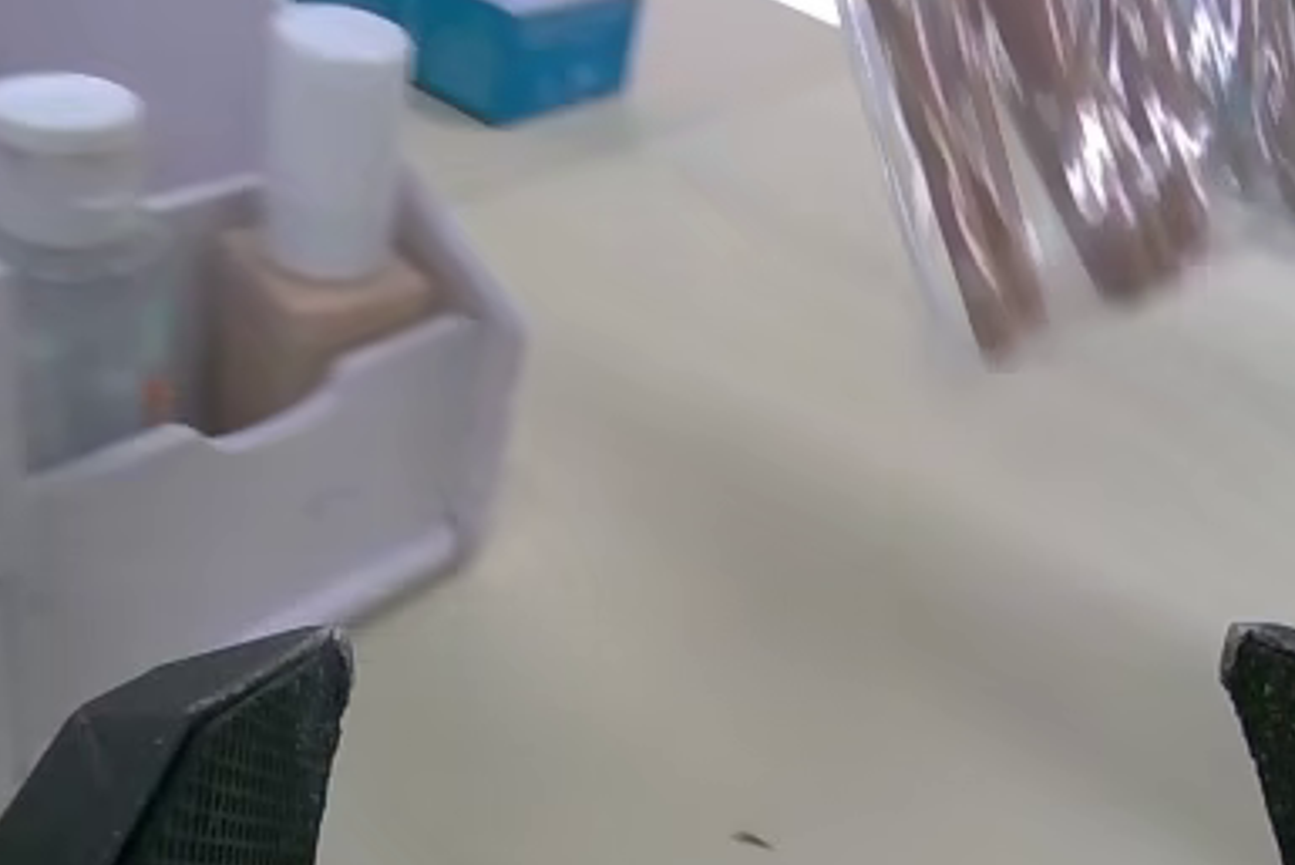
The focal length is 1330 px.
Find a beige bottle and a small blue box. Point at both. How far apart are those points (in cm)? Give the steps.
Beige bottle: pixel (317, 284), depth ≈ 25.1 cm
Small blue box: pixel (526, 31), depth ≈ 49.4 cm
Difference across the image ≈ 13.8 cm
Depth difference = 49.4 - 25.1 = 24.3 cm
Distance = √(difference across the image² + depth difference²) = √(13.8² + 24.3²) = 27.9 cm
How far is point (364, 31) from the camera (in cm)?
23.7
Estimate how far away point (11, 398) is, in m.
0.181
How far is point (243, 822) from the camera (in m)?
0.078
